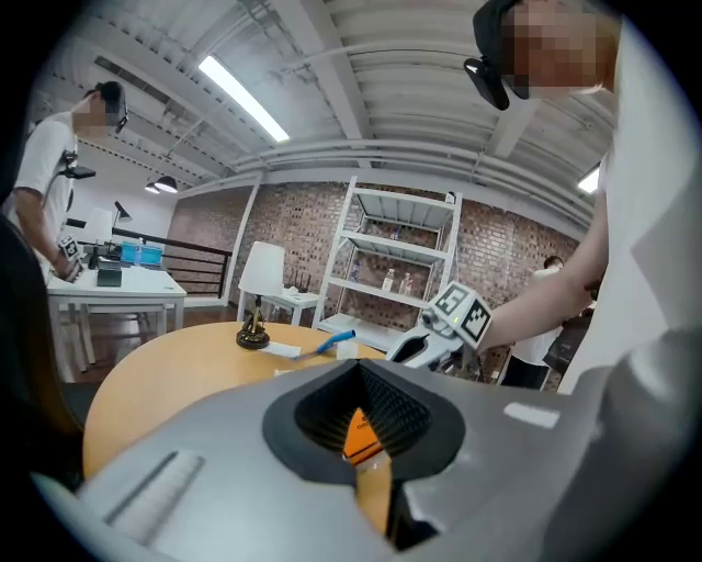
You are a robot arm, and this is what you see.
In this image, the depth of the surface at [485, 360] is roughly 158 centimeters.
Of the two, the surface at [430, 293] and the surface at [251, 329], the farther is the surface at [430, 293].
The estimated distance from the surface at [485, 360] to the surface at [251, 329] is 238 centimeters.
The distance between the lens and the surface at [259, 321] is 52 centimeters.
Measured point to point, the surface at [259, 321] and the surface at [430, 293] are 167 centimeters apart.
